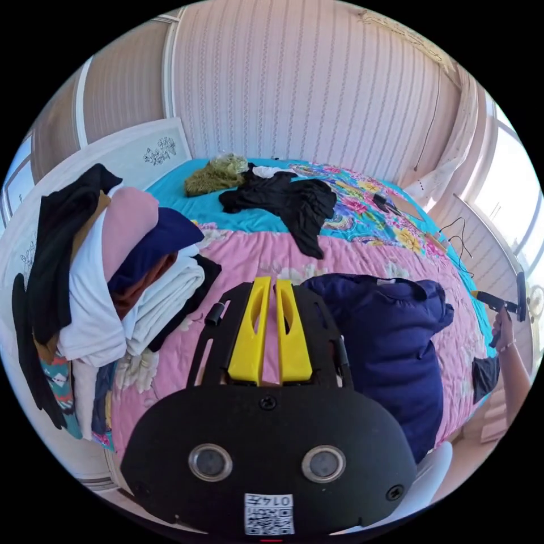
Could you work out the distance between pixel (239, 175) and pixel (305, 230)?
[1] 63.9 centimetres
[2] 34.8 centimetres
[1] 63.9 centimetres
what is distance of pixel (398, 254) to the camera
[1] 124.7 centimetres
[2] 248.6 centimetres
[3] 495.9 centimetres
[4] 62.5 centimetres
[4] 62.5 centimetres
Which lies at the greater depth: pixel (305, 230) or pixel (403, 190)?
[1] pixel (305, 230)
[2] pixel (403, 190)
[2] pixel (403, 190)
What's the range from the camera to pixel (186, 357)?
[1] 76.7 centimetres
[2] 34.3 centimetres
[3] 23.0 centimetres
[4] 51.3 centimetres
[2] 34.3 centimetres
